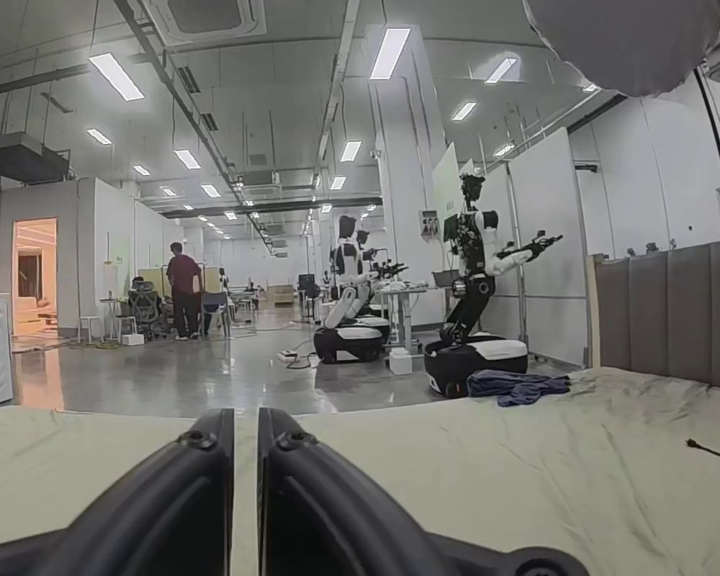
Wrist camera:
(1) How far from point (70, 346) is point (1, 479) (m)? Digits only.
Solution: 6.20
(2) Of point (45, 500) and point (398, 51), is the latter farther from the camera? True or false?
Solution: True.
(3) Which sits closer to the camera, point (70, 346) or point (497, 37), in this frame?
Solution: point (70, 346)
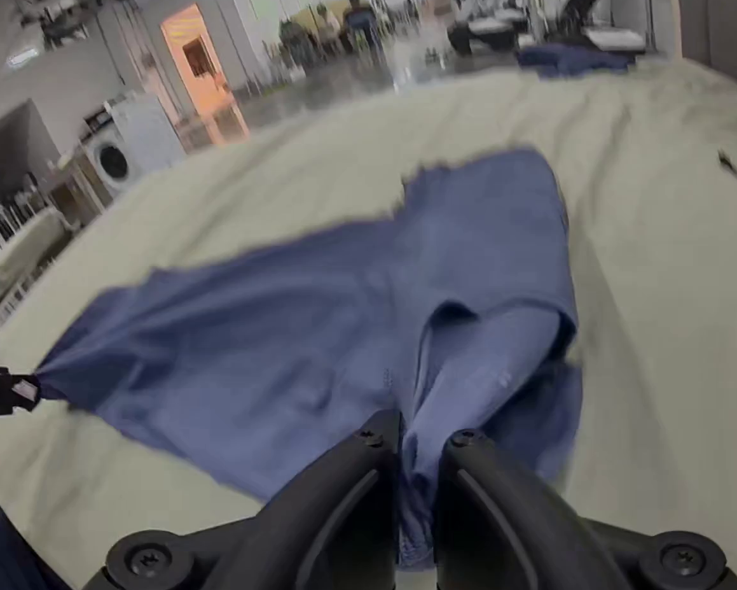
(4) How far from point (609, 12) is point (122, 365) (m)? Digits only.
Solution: 4.90
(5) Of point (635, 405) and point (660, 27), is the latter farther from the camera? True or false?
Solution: True.
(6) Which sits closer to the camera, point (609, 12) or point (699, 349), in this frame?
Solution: point (699, 349)
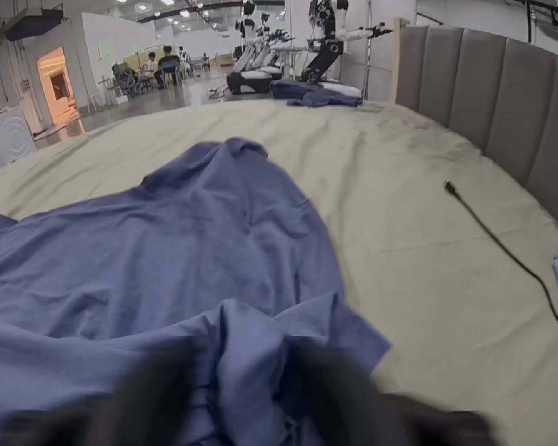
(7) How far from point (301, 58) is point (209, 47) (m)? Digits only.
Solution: 3.21
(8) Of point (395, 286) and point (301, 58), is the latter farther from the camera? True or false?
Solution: True.
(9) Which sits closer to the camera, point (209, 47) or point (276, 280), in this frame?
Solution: point (276, 280)
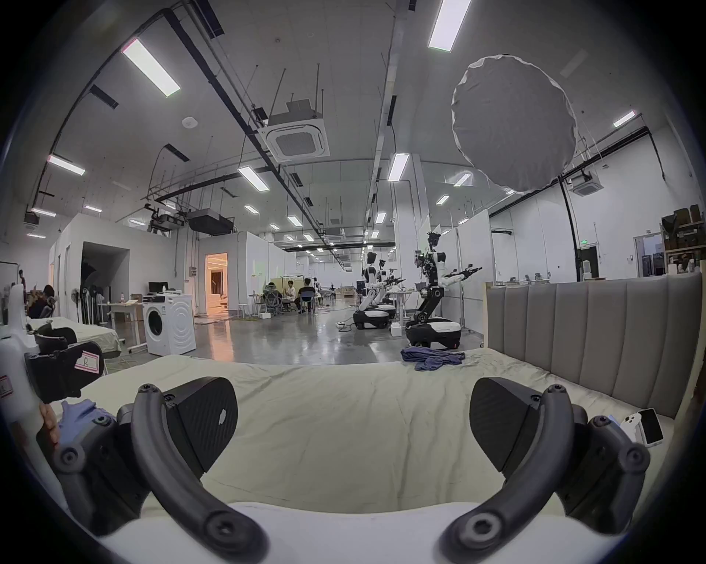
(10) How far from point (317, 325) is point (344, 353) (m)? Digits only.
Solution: 2.36
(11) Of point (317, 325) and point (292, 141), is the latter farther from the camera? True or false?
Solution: False.
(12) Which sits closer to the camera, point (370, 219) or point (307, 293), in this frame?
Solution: point (307, 293)
